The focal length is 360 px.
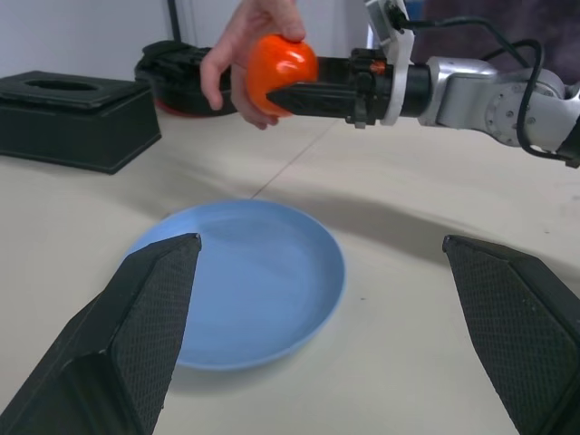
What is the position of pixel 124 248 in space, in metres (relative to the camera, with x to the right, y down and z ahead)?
(-0.164, 0.030, 0.351)

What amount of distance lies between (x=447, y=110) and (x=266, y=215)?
0.641ft

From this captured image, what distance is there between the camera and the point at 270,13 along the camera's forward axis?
0.311 meters

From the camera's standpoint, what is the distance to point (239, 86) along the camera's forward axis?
34.1 cm

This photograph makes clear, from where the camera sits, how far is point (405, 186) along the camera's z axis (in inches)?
17.63

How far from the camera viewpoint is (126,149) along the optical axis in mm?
486

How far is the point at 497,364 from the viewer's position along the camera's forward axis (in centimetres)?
7.8

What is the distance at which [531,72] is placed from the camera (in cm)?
28.1

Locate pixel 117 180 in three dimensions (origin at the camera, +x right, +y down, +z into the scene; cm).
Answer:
(-22.4, -4.9, 45.8)

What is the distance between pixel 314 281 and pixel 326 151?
0.265 m

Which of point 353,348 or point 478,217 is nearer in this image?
point 353,348

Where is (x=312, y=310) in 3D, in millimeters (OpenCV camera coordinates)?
(17, 73, 284)

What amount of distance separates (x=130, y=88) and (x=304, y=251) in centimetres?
34.8

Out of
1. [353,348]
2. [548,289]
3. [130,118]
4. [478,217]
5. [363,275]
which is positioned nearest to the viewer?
[548,289]

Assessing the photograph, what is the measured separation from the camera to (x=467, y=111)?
30.7 centimetres

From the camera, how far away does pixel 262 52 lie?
0.296 meters

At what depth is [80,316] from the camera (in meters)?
0.063

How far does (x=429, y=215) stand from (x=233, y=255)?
0.221m

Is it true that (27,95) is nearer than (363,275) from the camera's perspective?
No

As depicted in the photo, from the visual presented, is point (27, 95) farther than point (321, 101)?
Yes

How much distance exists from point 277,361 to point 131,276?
204 millimetres

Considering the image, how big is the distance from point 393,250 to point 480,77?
0.169 meters

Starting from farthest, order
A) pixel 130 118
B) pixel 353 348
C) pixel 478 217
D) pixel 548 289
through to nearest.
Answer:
pixel 130 118 > pixel 478 217 > pixel 353 348 > pixel 548 289
